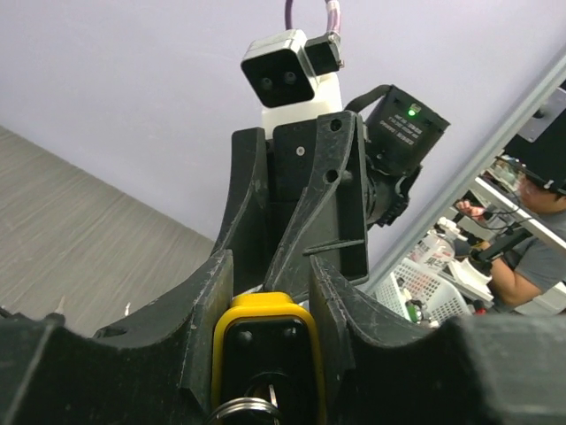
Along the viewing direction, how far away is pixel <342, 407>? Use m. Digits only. 0.078
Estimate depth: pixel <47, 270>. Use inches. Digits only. 22.8
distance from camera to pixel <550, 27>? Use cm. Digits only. 65.8
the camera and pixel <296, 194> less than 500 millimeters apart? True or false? true
